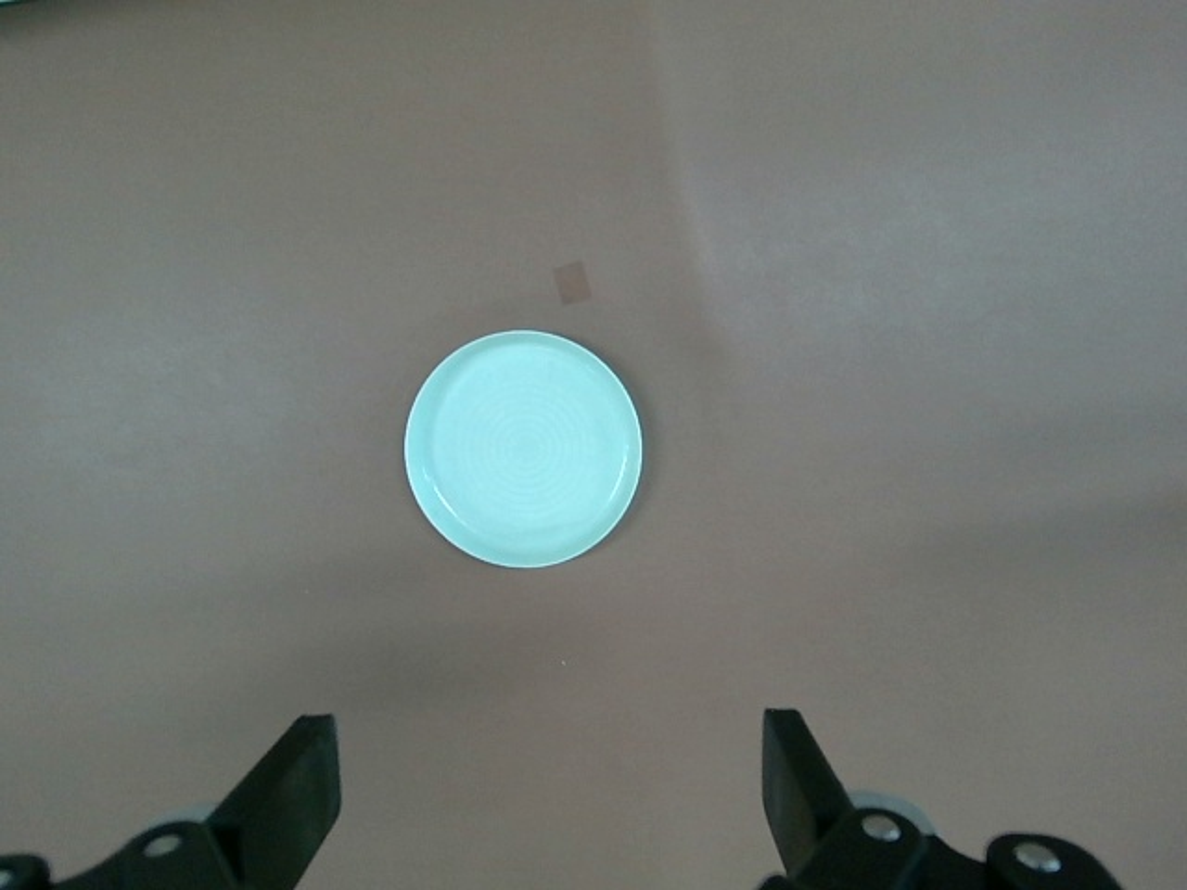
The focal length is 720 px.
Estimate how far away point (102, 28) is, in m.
0.554
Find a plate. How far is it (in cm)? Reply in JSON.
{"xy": [522, 436], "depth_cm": 57.3}
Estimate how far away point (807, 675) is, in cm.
58.6
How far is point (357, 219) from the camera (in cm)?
56.3
